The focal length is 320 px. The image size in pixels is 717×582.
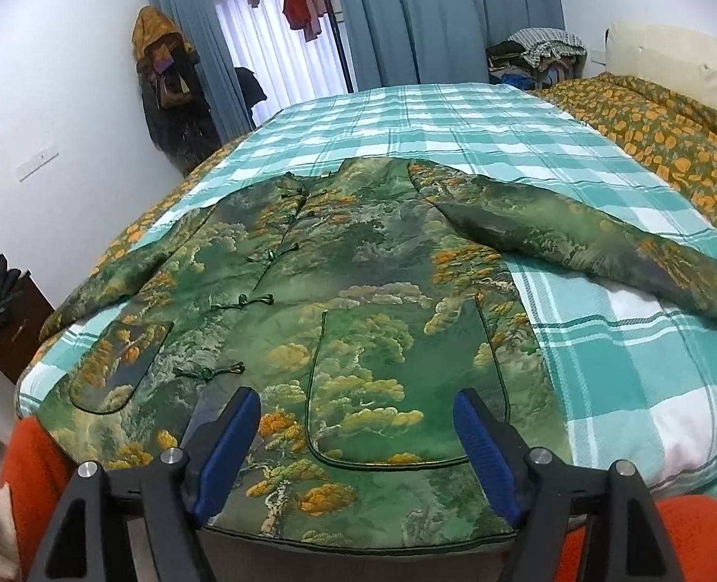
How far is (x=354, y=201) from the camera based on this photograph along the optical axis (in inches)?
18.24

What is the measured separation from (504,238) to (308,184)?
1.232 ft

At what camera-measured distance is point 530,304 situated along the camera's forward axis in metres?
0.284

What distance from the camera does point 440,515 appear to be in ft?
0.479

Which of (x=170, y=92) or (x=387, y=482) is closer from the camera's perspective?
(x=387, y=482)

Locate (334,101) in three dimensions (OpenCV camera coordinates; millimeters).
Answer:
(-122, -986, 1447)

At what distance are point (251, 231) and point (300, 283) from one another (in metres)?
0.208

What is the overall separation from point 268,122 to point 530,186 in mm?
1361

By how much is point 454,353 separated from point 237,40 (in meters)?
4.461

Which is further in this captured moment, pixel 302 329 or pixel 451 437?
pixel 302 329

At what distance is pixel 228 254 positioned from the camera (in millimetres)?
446

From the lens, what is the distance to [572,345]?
236 millimetres

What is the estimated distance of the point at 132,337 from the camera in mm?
334

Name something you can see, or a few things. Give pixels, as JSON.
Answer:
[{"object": "dark cabinet", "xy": [8, 329]}]

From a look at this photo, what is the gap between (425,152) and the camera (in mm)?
667

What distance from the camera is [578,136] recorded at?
2.191ft

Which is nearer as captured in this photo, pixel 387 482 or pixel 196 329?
pixel 387 482

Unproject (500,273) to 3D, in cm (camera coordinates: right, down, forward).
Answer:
(14.1, -1.8, 29.4)
